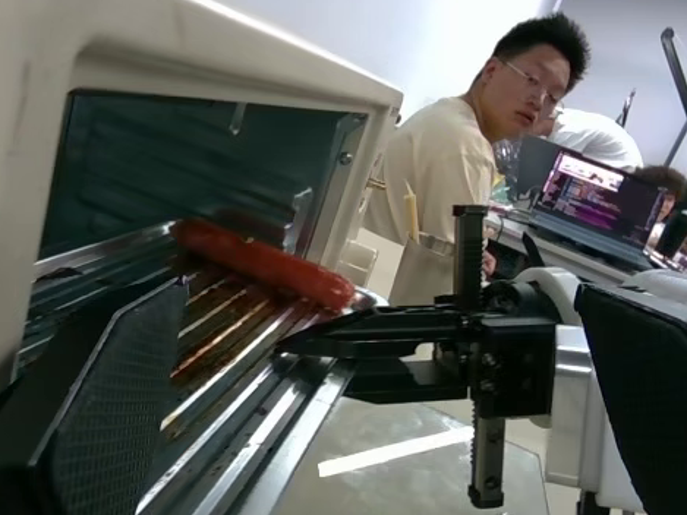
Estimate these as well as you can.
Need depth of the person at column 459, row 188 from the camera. Around 1150 mm.
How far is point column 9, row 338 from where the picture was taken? Around 72 mm.
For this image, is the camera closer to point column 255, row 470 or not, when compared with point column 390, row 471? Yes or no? Yes.
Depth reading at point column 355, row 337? Around 236 mm.
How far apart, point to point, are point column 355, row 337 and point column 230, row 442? Around 80 mm.
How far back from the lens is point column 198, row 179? Around 367 mm.
